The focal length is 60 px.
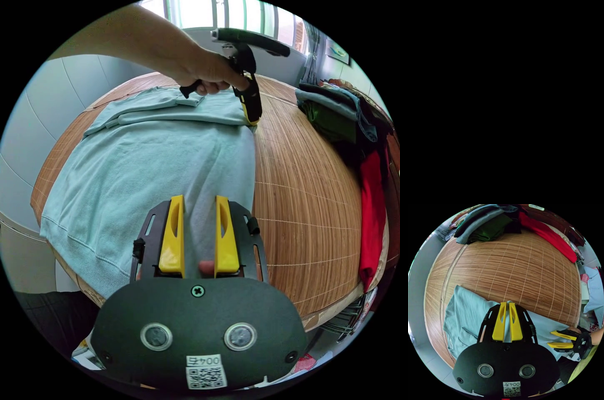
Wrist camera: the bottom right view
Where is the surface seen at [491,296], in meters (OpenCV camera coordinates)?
(-0.051, -0.025, 0.187)

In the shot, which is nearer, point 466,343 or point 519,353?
point 519,353

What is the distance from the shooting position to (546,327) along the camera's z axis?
16.8 cm

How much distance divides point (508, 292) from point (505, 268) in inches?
3.54

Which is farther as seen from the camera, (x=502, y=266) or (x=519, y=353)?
(x=502, y=266)

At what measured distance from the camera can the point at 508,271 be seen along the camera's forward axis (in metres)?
0.184

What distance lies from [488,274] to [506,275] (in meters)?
0.065

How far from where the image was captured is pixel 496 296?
18.6 centimetres

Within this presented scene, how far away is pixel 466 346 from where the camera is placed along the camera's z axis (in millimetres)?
172

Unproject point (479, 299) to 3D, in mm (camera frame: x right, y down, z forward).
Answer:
(-84, -13, 165)

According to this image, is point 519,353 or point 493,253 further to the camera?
point 493,253

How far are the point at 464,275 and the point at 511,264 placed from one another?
0.197 m

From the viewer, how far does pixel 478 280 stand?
7.23 inches

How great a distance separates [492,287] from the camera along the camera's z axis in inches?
7.26

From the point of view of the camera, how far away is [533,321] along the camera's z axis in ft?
0.562

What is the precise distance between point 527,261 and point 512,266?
0.069 m

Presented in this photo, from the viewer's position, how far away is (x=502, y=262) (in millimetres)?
184

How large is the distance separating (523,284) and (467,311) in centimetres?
20.9

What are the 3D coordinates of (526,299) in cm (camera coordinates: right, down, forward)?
(6.5, -1.4, 18.3)

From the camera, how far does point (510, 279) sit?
0.184m

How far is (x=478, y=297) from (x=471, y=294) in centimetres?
2.9
